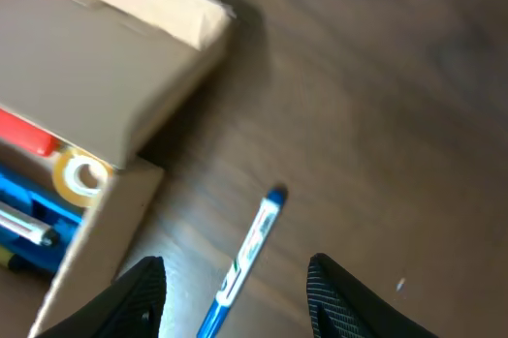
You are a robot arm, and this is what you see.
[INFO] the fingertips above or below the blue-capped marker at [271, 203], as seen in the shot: Below.
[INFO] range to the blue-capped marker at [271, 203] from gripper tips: 16.1 centimetres.
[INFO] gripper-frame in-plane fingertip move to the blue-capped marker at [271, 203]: 3.0 centimetres right, then 6.4 centimetres down.
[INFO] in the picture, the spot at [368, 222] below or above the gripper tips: Above.
